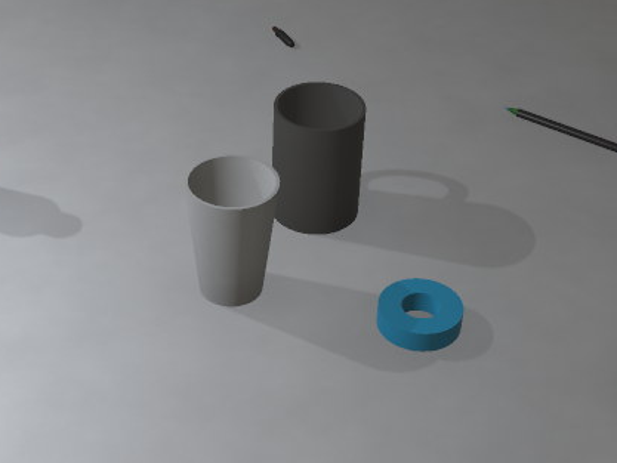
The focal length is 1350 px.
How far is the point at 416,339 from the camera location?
3.534 ft

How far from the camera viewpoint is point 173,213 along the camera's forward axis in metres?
1.218

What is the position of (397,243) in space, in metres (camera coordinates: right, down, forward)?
(0.079, 0.010, 1.197)

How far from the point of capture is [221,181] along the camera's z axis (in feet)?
3.649

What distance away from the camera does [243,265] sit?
108.8cm

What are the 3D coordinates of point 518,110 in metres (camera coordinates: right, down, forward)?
(0.213, -0.123, 1.367)

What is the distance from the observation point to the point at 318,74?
1423 millimetres

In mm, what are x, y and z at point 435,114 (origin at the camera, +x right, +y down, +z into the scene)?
(129, -119, 1370)

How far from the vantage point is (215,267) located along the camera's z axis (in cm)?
109.0

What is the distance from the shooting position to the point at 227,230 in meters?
1.059

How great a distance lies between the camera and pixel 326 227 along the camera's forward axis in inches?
47.18

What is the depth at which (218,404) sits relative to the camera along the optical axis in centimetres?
102.7
